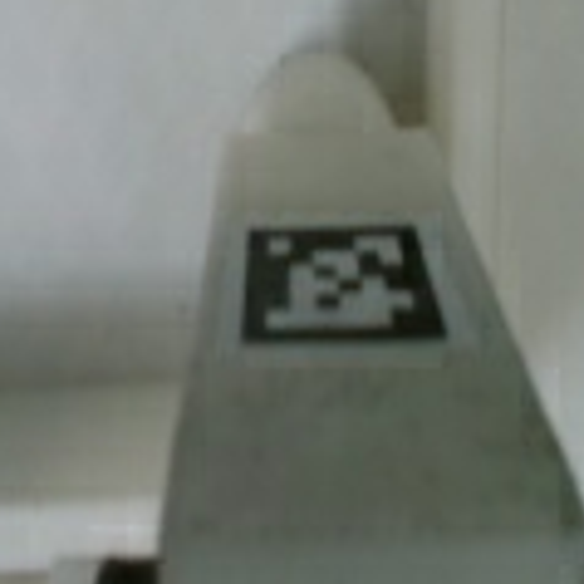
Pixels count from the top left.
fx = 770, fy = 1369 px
[INFO] pixel (311, 36) depth (from camera): 0.138 m
[INFO] viewer distance to pixel (301, 331): 0.077 m
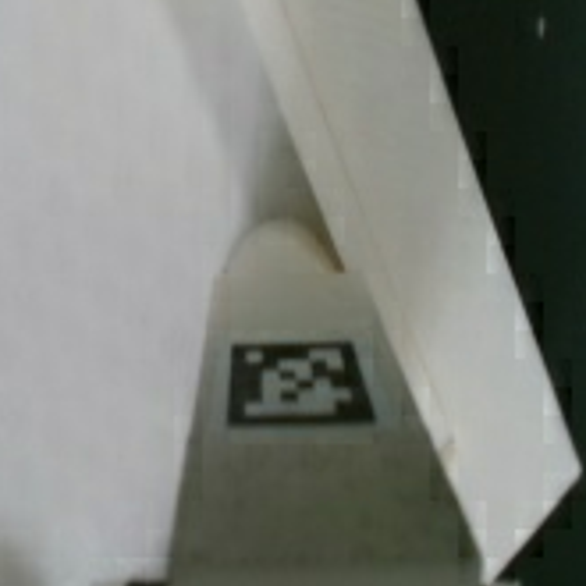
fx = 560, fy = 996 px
[INFO] pixel (438, 179) depth (from camera): 0.114 m
[INFO] viewer distance to pixel (516, 417): 0.122 m
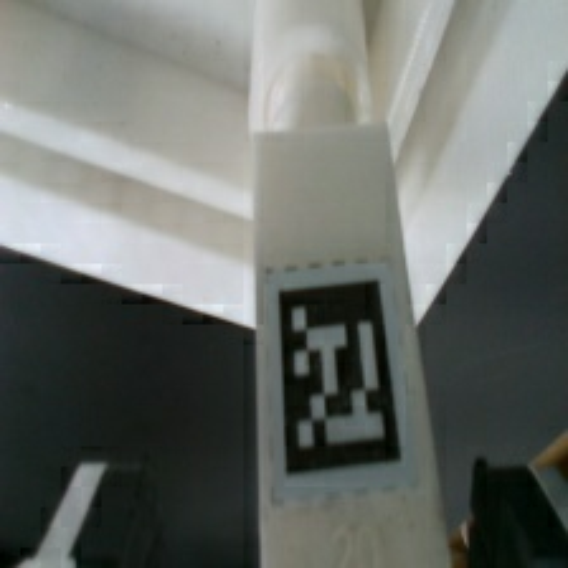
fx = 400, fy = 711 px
[INFO] pixel (363, 330) depth (from camera): 0.078 m
[INFO] viewer distance to pixel (554, 308): 0.190 m
